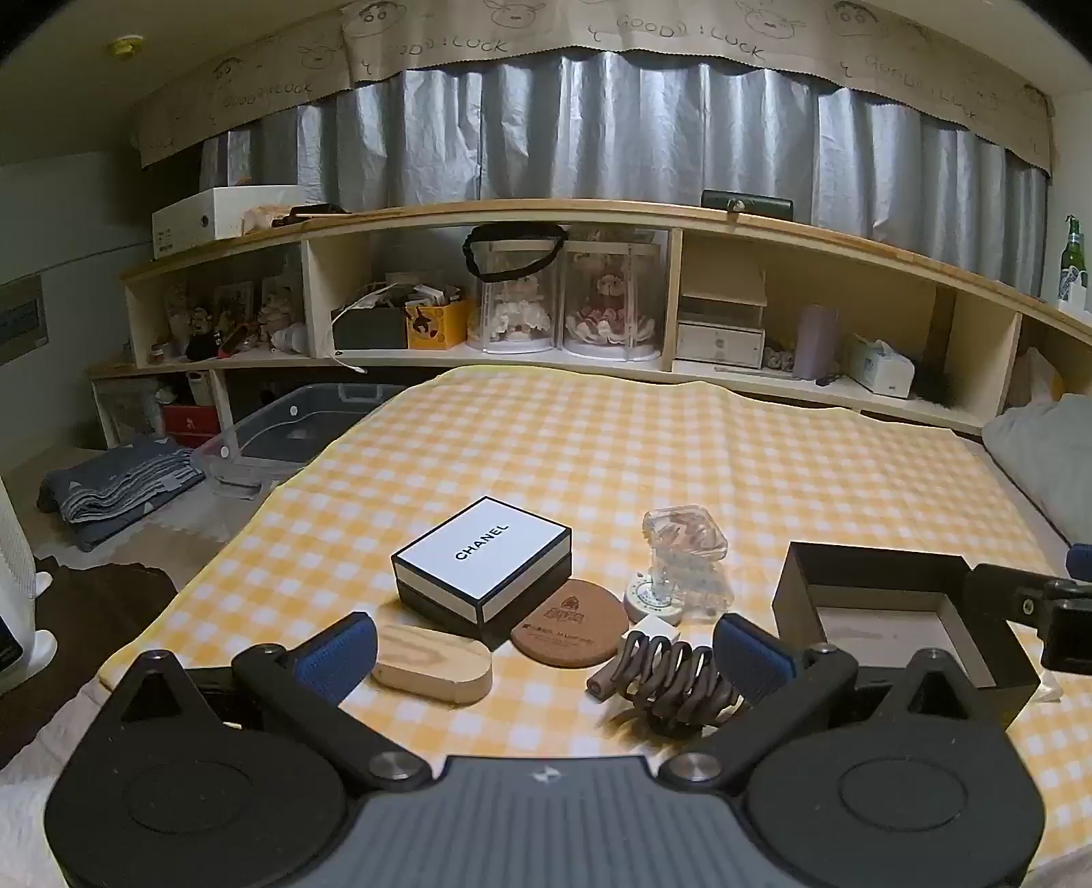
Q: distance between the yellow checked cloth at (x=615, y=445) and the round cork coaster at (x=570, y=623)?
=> The distance is about 32.3 cm.
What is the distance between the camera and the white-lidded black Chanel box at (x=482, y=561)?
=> Approximately 38.5 cm.
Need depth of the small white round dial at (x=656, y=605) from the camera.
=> Roughly 40.8 cm.
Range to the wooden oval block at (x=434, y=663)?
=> It's roughly 33.2 cm from the lens.
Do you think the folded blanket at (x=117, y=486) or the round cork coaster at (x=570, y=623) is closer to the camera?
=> The nearer one is the round cork coaster.
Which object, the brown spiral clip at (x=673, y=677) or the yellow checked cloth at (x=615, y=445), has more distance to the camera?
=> It would be the yellow checked cloth.
